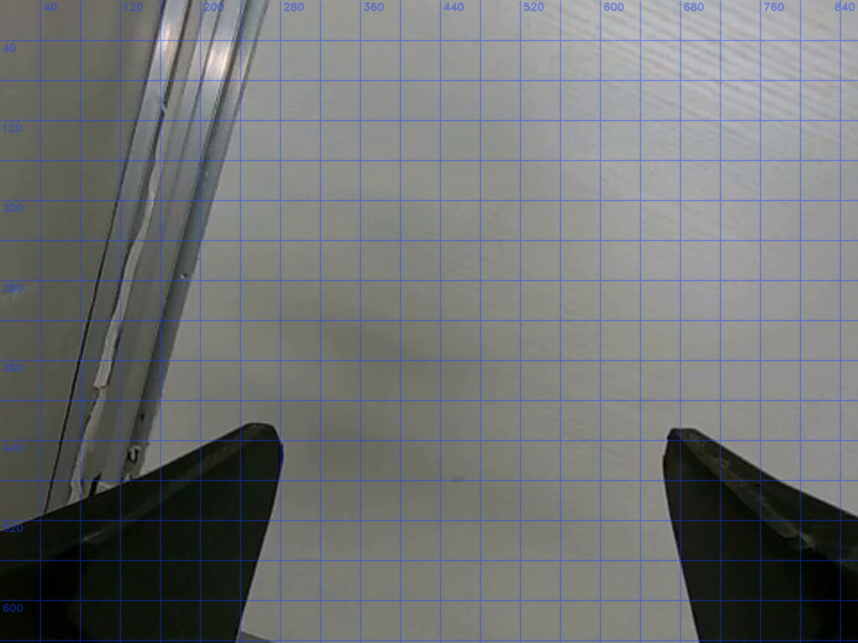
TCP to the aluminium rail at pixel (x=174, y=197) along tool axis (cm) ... 20.7
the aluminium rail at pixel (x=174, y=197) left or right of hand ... left
